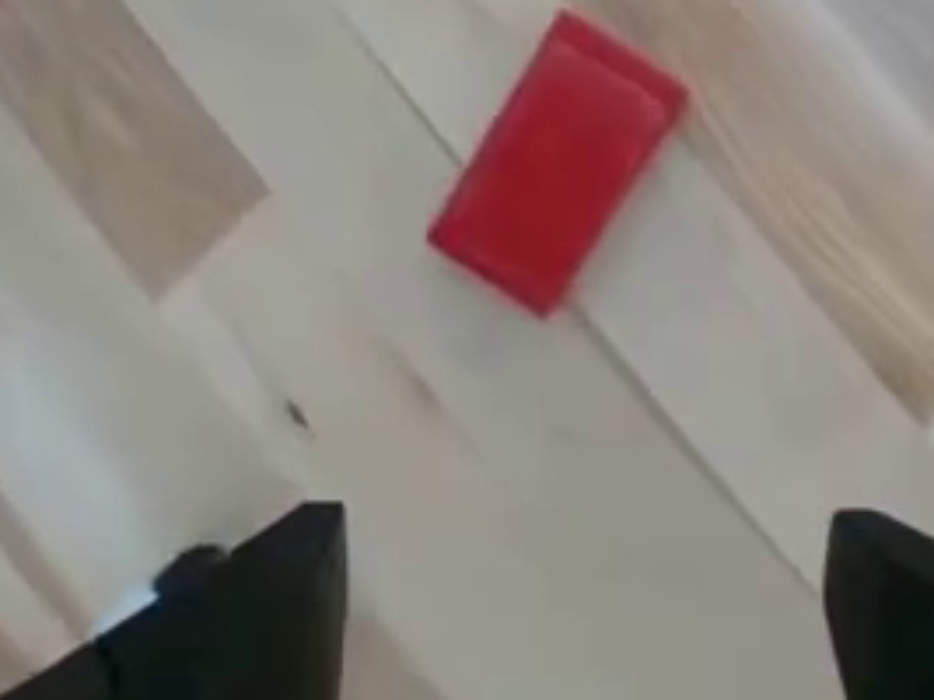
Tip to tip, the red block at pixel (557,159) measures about 6.1 cm.
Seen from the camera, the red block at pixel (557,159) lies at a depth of 26.0 cm.
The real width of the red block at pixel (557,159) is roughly 3.5 cm.
